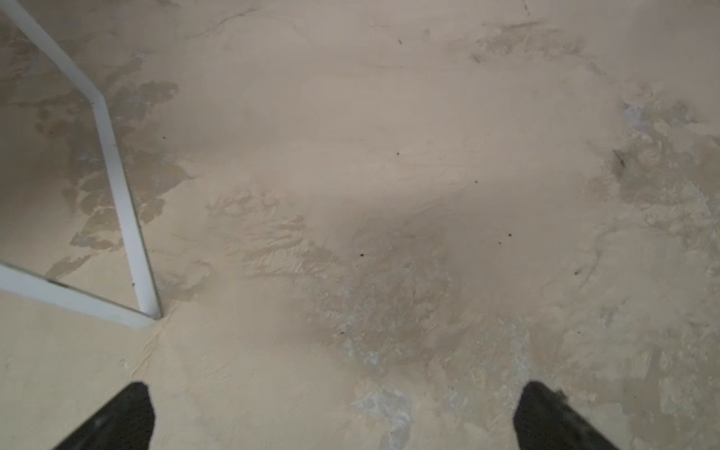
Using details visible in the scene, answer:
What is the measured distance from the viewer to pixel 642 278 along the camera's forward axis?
233 millimetres

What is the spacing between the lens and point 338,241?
25.0cm

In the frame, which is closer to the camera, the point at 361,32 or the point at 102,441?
the point at 102,441

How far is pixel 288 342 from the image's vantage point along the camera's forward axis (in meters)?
0.228

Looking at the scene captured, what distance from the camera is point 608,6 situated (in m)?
0.314

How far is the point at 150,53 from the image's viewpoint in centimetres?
32.3

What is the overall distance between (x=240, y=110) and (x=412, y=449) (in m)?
0.248

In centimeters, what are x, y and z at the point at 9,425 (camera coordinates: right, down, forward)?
(-20.9, 11.1, 21.8)

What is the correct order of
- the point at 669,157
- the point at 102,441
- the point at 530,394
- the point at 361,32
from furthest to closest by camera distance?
the point at 361,32 → the point at 669,157 → the point at 530,394 → the point at 102,441

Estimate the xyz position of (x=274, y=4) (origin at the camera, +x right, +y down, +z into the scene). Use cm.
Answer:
(-8.1, -19.7, 33.8)

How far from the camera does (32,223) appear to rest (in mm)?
266

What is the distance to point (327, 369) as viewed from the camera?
0.222 meters

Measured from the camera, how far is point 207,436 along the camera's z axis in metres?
0.212

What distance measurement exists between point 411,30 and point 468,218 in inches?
6.60

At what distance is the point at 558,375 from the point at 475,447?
0.058 meters

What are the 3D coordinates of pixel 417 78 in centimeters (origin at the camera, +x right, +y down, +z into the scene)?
(4.5, -11.1, 29.7)

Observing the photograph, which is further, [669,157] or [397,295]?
[669,157]

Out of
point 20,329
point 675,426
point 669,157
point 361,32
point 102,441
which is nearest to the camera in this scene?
point 102,441

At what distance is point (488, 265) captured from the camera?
0.787 ft

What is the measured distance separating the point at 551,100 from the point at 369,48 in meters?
0.147

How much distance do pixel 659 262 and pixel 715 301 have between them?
31 mm

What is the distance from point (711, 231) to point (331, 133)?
0.810ft
